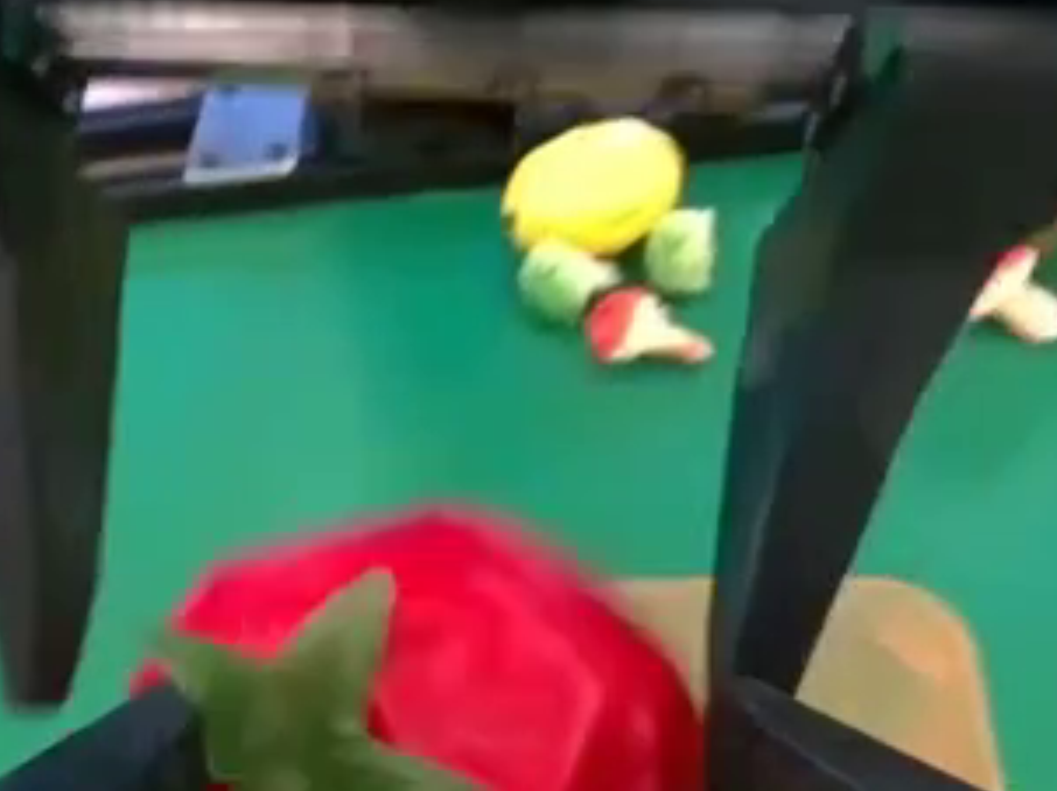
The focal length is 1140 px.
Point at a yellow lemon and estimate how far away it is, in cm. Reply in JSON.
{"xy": [589, 197], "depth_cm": 41.1}
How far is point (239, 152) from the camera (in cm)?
50.2
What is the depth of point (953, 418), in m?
0.371
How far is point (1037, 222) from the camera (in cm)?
11.3
